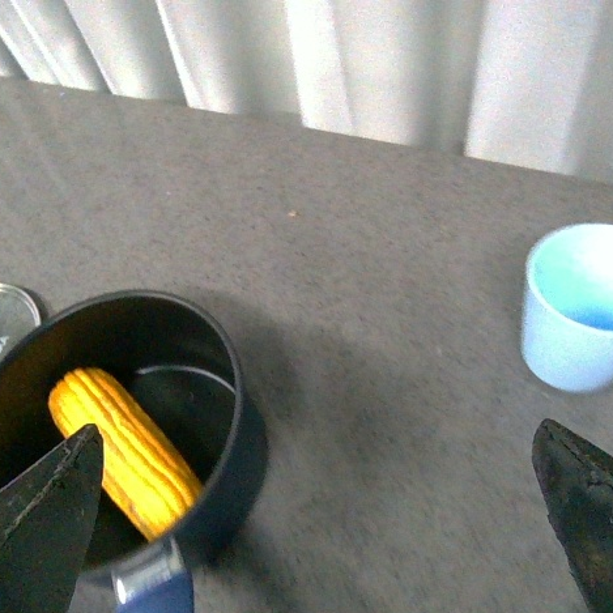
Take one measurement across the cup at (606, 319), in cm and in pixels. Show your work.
Real size ≈ 9.8 cm
Edge pixels: (606, 224), (606, 386)
Size in the image = 386 - 224 = 162 px
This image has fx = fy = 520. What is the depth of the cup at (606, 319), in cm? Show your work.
Distance from the camera = focal length · real size / size in the image = 520 · 9.8 / 162 = 31.5 cm
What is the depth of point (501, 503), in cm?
29.7
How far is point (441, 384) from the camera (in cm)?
34.8
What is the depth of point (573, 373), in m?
0.302
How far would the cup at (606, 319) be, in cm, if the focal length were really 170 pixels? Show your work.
Distance from the camera = focal length · real size / size in the image = 170 · 9.8 / 162 = 10.3 cm
